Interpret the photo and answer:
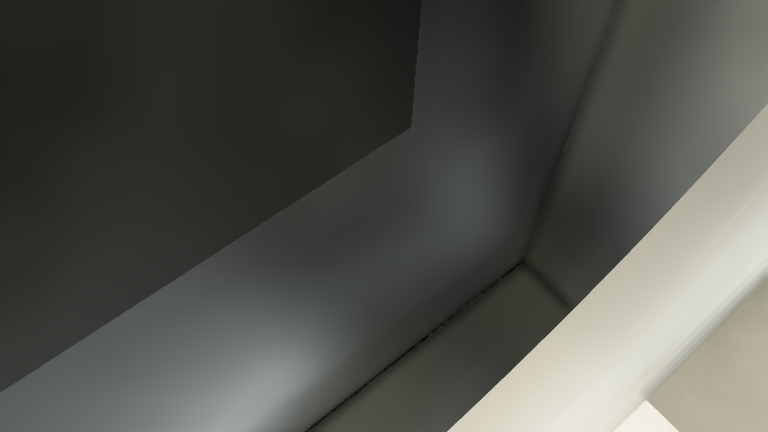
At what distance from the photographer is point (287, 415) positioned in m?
0.33

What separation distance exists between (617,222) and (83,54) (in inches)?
10.47

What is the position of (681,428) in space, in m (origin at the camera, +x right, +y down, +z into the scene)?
(0.159, 0.113, 0.390)

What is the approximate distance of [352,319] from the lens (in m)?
0.30

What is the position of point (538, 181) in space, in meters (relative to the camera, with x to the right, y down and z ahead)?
(0.073, -0.016, 0.345)

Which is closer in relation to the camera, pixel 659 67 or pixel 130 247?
pixel 130 247

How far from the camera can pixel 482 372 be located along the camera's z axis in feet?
1.28

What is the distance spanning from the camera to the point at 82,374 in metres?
0.20

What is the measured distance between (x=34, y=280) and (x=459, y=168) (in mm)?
158

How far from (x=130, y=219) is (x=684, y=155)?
20.9 cm

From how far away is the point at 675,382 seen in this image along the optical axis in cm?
37.0

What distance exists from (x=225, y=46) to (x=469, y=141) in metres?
0.13

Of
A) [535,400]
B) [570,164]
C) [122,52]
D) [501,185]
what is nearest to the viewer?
[535,400]

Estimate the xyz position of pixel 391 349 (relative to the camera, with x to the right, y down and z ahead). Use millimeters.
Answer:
(4, 68, 373)

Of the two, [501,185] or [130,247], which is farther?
[501,185]

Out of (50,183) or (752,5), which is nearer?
(50,183)

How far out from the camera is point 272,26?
0.494 feet

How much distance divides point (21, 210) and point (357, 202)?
0.372ft

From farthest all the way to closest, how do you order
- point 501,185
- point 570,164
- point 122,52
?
point 570,164 > point 501,185 > point 122,52

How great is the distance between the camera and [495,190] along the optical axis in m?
0.31

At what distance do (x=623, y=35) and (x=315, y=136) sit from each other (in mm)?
142

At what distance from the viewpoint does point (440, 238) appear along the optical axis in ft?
1.01

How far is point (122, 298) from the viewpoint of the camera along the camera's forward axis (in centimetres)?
18.1
